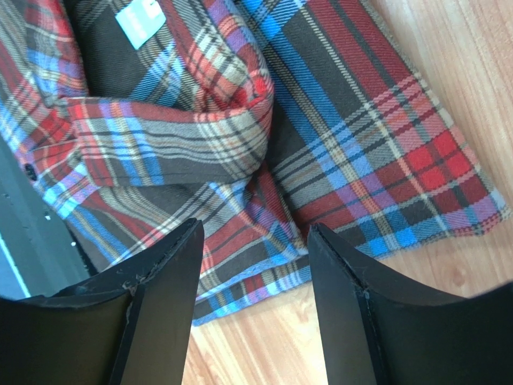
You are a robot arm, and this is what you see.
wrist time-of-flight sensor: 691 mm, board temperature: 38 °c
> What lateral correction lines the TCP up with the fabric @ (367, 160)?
1.9 in right
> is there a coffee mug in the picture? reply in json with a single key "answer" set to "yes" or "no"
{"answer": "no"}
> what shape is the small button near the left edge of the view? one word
round
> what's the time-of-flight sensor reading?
691 mm
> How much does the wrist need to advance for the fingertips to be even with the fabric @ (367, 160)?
about 0.7 in
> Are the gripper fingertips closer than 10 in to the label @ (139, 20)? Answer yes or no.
yes
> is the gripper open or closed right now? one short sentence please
the gripper is open.
